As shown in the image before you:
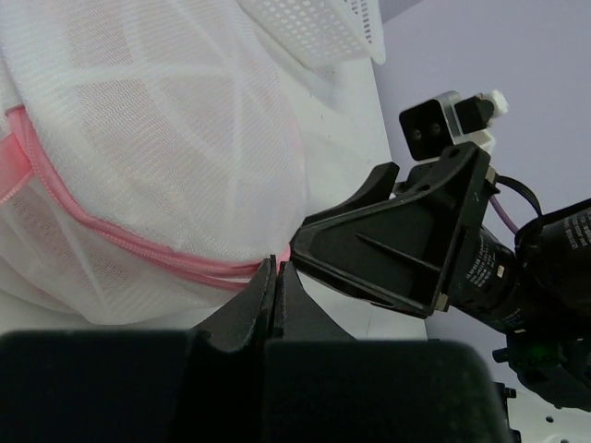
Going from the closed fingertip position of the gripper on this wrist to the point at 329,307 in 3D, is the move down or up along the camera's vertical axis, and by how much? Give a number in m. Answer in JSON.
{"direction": "down", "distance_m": 0.079}

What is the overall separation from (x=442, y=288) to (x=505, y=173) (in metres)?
0.553

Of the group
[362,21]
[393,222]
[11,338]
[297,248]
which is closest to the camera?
[11,338]

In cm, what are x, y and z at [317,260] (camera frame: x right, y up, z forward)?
(1.0, -1.7, 17.2)

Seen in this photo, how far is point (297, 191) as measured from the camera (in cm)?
18.7

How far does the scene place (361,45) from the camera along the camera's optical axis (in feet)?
1.459

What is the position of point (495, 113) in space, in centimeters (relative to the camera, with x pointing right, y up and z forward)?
(13.5, 7.6, 24.1)

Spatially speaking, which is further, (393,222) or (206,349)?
(393,222)

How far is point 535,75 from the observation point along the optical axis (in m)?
0.627

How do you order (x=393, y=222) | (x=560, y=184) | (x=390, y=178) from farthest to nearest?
(x=560, y=184)
(x=390, y=178)
(x=393, y=222)

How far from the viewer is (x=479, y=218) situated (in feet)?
0.661

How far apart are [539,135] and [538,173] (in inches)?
2.67

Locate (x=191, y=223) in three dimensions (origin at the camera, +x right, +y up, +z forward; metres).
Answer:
(-0.043, 0.001, 0.147)

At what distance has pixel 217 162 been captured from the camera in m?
0.159

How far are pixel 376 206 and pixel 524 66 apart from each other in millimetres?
644

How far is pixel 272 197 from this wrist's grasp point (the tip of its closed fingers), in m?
0.041

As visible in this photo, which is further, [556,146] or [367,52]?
[556,146]

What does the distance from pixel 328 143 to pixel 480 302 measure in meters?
0.347

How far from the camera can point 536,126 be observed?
61.9 cm

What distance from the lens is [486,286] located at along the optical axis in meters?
0.221

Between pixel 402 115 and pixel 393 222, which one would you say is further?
pixel 402 115

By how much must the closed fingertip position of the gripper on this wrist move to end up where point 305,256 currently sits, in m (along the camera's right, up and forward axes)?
(0.010, 0.003, 0.020)

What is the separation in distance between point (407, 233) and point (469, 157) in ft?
0.178

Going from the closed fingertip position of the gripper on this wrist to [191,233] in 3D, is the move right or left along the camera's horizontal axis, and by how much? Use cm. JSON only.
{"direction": "left", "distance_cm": 3.6}

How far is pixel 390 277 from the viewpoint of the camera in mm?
187

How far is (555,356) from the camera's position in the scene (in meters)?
0.239

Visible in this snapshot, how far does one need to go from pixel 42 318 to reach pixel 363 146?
0.543 meters
